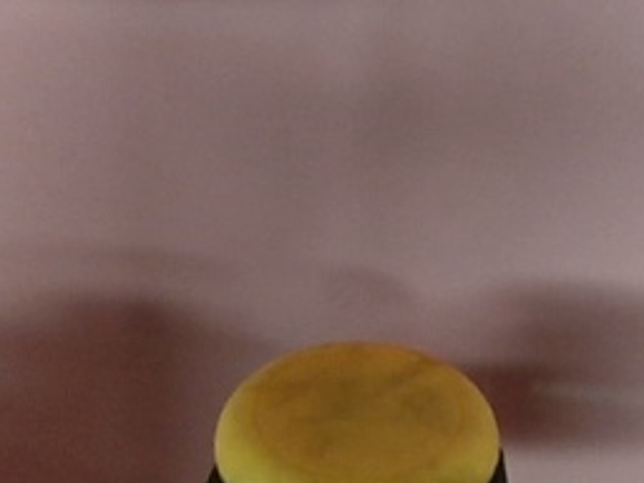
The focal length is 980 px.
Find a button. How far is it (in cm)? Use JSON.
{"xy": [355, 436], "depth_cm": 13.2}
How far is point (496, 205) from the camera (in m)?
0.178
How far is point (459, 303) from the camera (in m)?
0.186
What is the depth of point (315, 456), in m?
0.128
